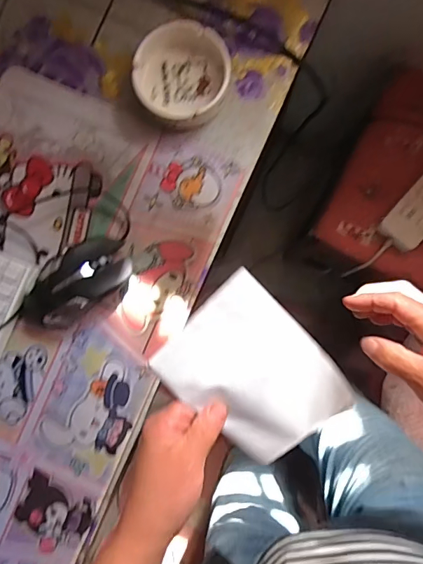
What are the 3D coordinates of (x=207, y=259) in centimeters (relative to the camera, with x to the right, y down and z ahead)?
(-0.4, -2.4, 45.8)

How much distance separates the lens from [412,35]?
2.166 feet

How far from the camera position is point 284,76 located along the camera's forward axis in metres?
0.462

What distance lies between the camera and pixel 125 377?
0.453 m

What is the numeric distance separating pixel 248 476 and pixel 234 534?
0.221 metres

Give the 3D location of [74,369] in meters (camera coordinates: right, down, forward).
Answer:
(-0.147, 0.094, 0.454)

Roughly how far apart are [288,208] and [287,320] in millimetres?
790

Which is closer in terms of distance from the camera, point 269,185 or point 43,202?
point 43,202

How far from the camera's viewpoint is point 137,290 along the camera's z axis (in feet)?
1.489

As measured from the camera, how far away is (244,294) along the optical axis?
1.063ft

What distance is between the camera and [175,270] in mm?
453

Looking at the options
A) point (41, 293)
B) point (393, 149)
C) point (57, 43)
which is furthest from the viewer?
point (393, 149)

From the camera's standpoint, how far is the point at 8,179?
0.463 metres

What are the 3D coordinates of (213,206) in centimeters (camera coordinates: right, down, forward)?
(0.2, -8.2, 45.6)

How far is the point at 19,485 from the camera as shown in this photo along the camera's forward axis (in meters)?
0.452

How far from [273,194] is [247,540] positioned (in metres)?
0.749

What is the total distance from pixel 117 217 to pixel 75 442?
0.803 ft

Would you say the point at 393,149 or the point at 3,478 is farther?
the point at 393,149

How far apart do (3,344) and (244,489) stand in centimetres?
52.1

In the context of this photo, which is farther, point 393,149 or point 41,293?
point 393,149

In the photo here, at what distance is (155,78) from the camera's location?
454 millimetres

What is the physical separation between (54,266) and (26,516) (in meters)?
0.268

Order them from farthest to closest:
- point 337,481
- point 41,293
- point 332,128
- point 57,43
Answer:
1. point 332,128
2. point 337,481
3. point 57,43
4. point 41,293
